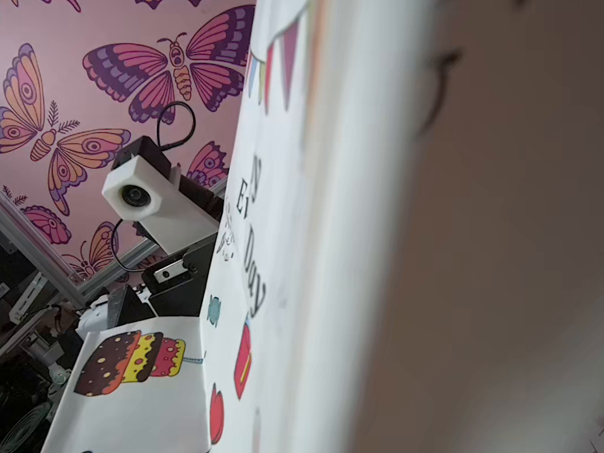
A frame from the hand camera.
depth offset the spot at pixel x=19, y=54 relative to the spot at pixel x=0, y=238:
-15.6 centimeters.
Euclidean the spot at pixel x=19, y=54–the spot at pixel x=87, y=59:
11.1 centimeters.
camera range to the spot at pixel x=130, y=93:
67.7 centimeters.
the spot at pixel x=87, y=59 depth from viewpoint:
64.9 centimeters.
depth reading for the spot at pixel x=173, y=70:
68.1 centimeters.
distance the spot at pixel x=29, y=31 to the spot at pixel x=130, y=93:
17.8 centimeters.
